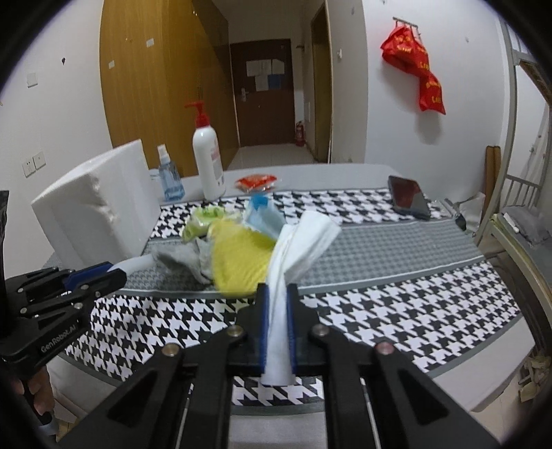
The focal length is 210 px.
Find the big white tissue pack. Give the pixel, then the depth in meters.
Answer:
(100, 210), 0.198 meters

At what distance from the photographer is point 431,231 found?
28.9 centimetres

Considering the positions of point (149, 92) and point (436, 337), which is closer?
point (436, 337)

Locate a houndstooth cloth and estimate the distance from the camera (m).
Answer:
[414, 311], 0.184 m

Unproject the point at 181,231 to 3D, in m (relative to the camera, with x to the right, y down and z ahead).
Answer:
(-0.159, -0.005, 0.332)

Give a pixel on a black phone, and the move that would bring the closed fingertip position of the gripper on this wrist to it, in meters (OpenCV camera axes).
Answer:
[409,197], offset (0.263, -0.111, 0.228)

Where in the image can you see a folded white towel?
(303, 238)

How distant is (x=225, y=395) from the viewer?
0.147 feet

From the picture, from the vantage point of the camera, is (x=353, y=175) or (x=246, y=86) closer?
(x=353, y=175)

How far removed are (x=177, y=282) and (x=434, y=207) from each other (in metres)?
0.480

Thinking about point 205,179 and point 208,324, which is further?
point 205,179

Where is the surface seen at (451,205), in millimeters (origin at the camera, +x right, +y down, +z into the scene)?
(1391, -235, 1241)

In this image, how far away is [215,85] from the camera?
6.693ft

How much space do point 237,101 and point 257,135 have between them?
75.9 cm

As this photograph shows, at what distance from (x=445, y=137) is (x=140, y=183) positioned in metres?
1.804

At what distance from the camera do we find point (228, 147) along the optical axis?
2839 mm

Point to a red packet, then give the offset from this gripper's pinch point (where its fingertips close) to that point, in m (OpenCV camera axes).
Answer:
[255,181], offset (-0.043, -0.143, 0.282)

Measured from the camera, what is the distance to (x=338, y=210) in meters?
0.352

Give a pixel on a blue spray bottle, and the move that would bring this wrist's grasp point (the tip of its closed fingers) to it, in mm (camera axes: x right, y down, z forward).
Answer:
[169, 180], offset (-235, -156, 278)

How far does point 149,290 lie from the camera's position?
9.15 inches

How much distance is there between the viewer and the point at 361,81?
1.008 metres

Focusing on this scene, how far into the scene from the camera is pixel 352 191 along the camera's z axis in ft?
1.333

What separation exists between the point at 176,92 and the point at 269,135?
260.5 cm
